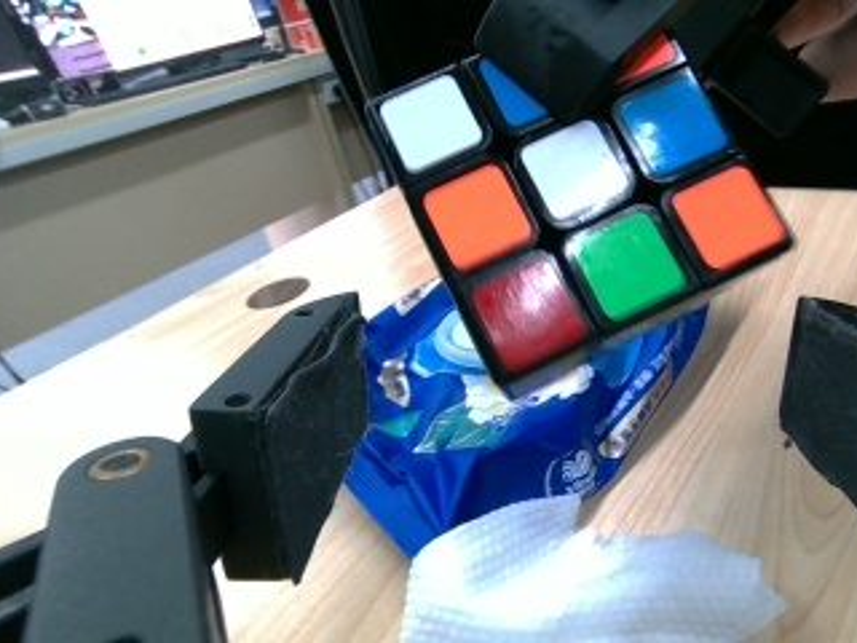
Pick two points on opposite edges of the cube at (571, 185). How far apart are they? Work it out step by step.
Physical span ≈ 5.5 cm
Edges: (432, 254), (716, 115)
Apparent span = √((716 − 432)² + (254 − 115)²) = 316 px
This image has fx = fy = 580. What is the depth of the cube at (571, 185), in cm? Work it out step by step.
Distance from the camera = focal length × physical span / apparent span = 580 × 5.5 / 316 = 10.1 cm
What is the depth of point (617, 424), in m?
0.23
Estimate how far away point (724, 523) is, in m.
0.20
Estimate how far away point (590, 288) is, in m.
0.10
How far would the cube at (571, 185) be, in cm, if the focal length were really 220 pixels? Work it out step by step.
Distance from the camera = focal length × physical span / apparent span = 220 × 5.5 / 316 = 3.8 cm
